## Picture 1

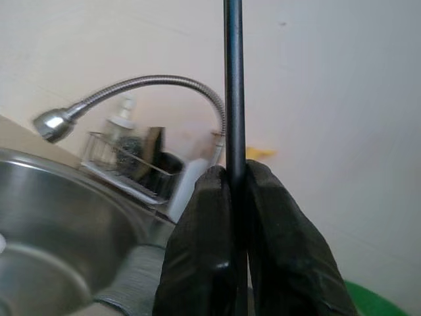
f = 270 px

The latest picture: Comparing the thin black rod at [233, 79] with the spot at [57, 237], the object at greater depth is the spot at [57, 237].
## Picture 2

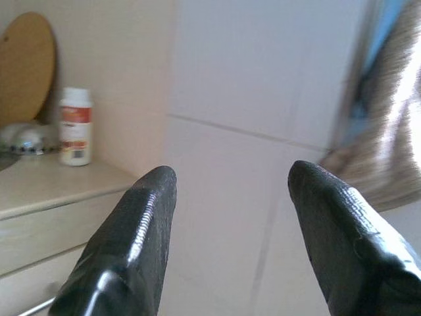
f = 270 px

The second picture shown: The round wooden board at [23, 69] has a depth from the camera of 784 millimetres.
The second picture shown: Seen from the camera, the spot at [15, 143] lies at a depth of 566 millimetres.
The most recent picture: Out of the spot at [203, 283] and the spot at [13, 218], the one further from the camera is the spot at [203, 283].
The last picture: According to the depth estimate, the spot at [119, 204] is 68 millimetres from the camera.
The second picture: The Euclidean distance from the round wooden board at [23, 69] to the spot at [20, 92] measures 69 millimetres.
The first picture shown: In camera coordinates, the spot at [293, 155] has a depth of 504 millimetres.
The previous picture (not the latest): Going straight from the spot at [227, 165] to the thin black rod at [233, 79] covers 31 millimetres.
